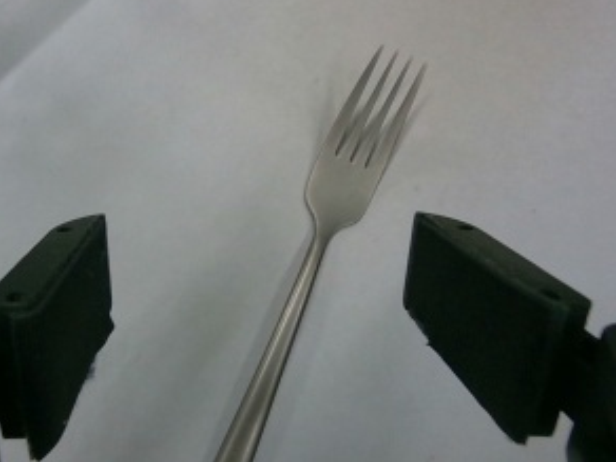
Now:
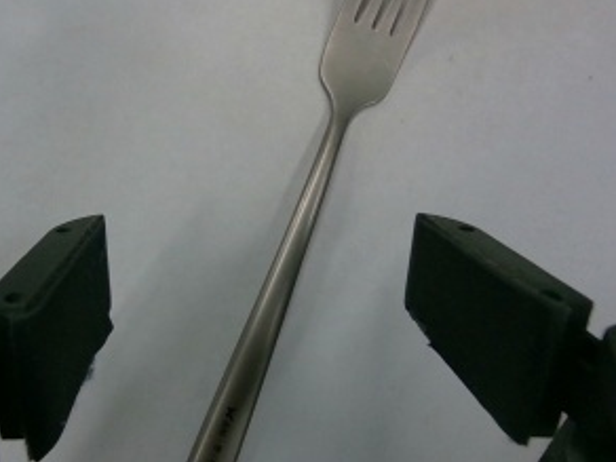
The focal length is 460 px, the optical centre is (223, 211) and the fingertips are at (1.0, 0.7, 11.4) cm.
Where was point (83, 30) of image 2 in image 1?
[104, 148]
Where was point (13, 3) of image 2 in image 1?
[48, 123]
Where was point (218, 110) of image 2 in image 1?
[216, 224]
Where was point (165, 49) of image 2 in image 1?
[174, 169]
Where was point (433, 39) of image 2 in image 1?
[401, 171]
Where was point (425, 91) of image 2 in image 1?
[394, 215]
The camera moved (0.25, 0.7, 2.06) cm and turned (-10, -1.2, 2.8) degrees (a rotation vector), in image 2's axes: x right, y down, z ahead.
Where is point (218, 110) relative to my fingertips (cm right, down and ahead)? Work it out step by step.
Same point in image 1: (216, 224)
Lens distortion: small
Without the rotation = (216, 224) rotated by (10, 1.2, -2.8) degrees = (224, 143)
Shift in y = 143 - 110 = 33 px
Pixels from centre = 143 - 211 = -68 px
Depth = (focal length * move down - pixels from centre * move ahead) / shift = (460 * 0.7 - (-68) * 2.06) / 33 = (322 - (-140.08)) / 33 = 462.08 / 33 = 14.0 cm
Right of the camera = (x - centre x) * depth / focal length = (218 - 223) * 14.0 / 460 = -0.2 cm
Down from the camera = (y - centre y) * depth / focal length = (110 - 211) * 14.0 / 460 = -3.1 cm
Offset = (right, down, depth) - fingertips = (-0.2, -3.1, 14.0) - (1.0, 0.7, 11.4) = (-1.2, -3.8, 2.6) cm
Is that point where the fingertips would close? no
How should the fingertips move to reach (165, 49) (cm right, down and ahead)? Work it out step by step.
Same point in image 1: (174, 169)
Lens distortion: small
Without the rotation = (174, 169) rotated by (10, 1.2, -2.8) degrees = (178, 88)
Shift in y = 88 - 49 = 39 px
Pixels from centre = 88 - 211 = -123 px
Depth = (focal length * move down - pixels from centre * move ahead) / shift = (460 * 0.7 - (-123) * 2.06) / 39 = (322 - (-253.38)) / 39 = 575.38 / 39 = 14.8 cm
Right of the camera = (x - centre x) * depth / focal length = (165 - 223) * 14.8 / 460 = -1.9 cm
Down from the camera = (y - centre y) * depth / focal length = (49 - 211) * 14.8 / 460 = -5.2 cm
Offset = (right, down, depth) - fingertips = (-1.9, -5.2, 14.8) - (1.0, 0.7, 11.4) = (-2.9, -5.9, 3.4) cm
Is that point where the fingertips would close? no
